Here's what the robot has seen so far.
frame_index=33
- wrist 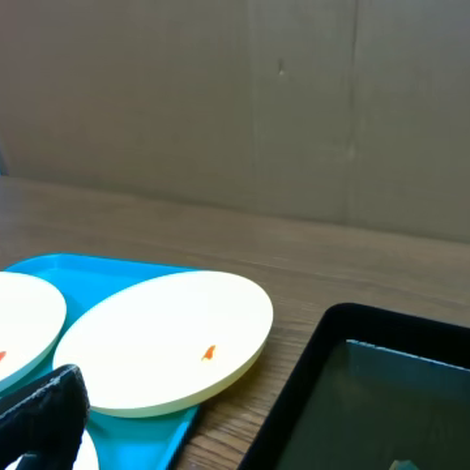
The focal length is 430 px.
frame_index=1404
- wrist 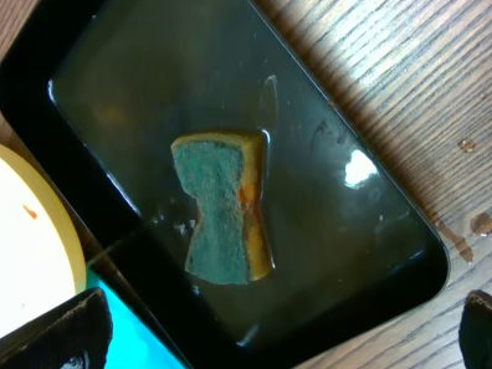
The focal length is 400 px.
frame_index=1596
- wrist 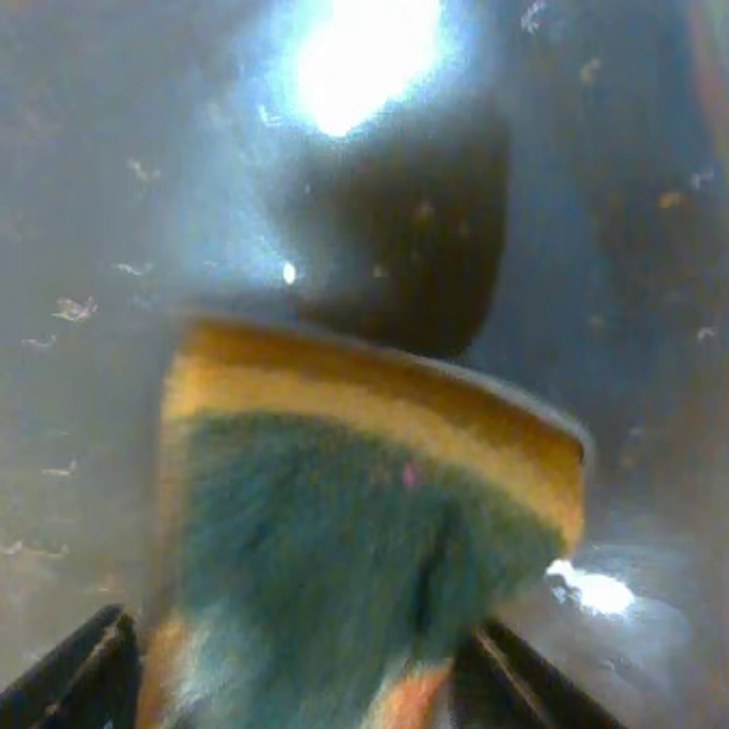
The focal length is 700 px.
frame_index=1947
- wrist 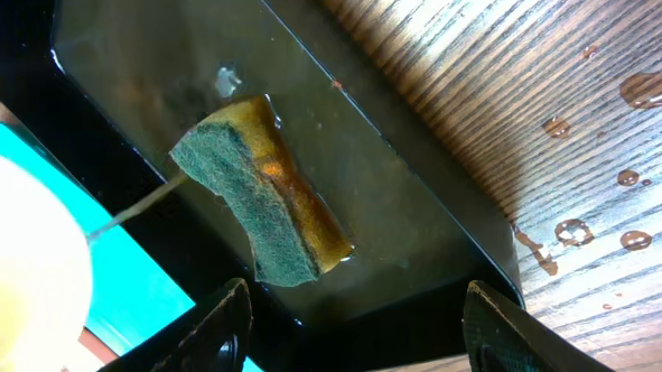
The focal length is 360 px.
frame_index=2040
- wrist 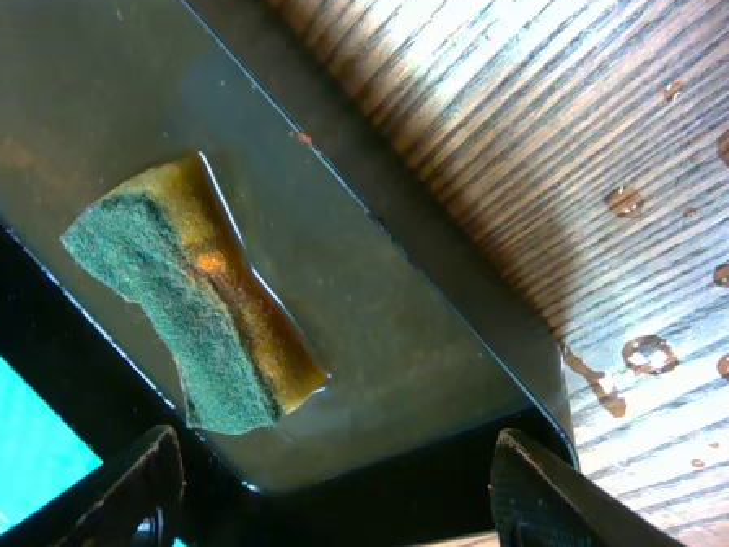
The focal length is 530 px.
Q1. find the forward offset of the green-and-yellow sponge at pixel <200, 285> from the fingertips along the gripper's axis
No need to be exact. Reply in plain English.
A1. Along the tool axis, the green-and-yellow sponge at pixel <200, 285> sits beyond the tool tip by 8 cm.

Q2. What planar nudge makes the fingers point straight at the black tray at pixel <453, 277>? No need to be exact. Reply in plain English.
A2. Depth aside, aligning with the black tray at pixel <453, 277> needs a move of 3 cm right and 2 cm up.

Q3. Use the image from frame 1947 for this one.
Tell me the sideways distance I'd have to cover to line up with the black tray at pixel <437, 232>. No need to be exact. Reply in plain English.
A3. The lateral offset of the black tray at pixel <437, 232> from the gripper fingertips is 4 cm right.

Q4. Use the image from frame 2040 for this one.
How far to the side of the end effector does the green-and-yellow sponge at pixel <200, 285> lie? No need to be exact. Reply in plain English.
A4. The horizontal offset in the image from the tool tip to the green-and-yellow sponge at pixel <200, 285> is 4 cm left.

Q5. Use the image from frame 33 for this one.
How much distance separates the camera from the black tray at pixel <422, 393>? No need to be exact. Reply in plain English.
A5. The estimated depth of the black tray at pixel <422, 393> from the camera is 33 cm.

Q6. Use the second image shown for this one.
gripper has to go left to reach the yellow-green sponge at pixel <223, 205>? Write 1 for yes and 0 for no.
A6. 1

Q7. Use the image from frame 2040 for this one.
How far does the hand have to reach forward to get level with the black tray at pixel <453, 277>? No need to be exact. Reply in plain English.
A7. The along-axis distance from the fingertips to the black tray at pixel <453, 277> works out to 4 cm.

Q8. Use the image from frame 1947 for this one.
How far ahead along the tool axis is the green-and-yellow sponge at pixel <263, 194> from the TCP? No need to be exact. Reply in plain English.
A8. Measured along the approach axis, the fingertips are short of the green-and-yellow sponge at pixel <263, 194> by 8 cm.

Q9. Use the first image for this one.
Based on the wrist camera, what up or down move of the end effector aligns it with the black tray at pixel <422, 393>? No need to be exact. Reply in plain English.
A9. Relative to where the jaws point in the wrist view, the black tray at pixel <422, 393> is 18 cm down.

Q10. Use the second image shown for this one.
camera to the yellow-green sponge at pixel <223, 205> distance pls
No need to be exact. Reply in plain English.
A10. The camera depth at the yellow-green sponge at pixel <223, 205> is 24 cm.

